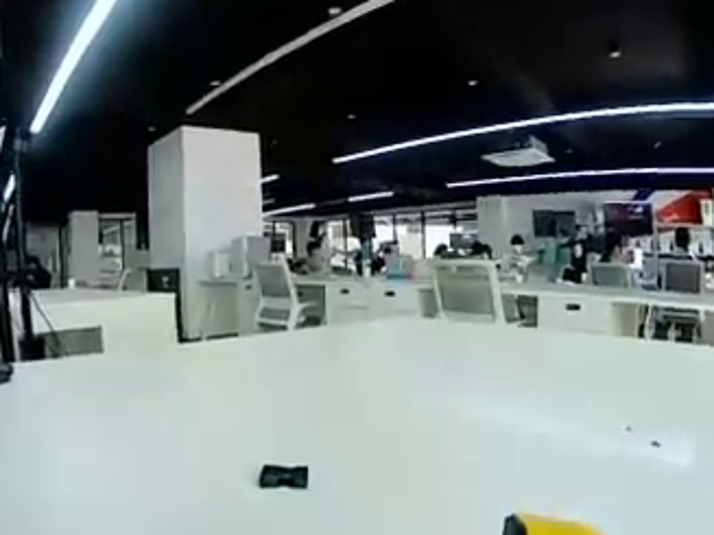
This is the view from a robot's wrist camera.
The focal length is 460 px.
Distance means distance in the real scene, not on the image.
Between the spot at pixel [389, 153] and the spot at pixel [298, 145], the distance is 1.19 m.
The estimated depth of the spot at pixel [527, 341] from the camera is 0.76 m.
The nearer to the camera, of the spot at pixel [389, 153] and the spot at pixel [55, 44], is the spot at pixel [55, 44].
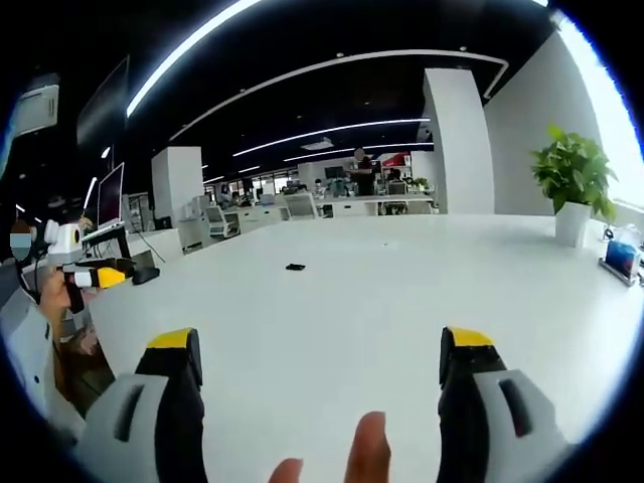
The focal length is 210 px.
Between the spot at pixel [337, 386] and the spot at pixel [485, 163], the distance is 3.98 m.
The estimated depth of the spot at pixel [337, 386] from the camera is 0.16 m.
The nearer to the camera, of the spot at pixel [397, 296] and the spot at pixel [485, 163], is the spot at pixel [397, 296].
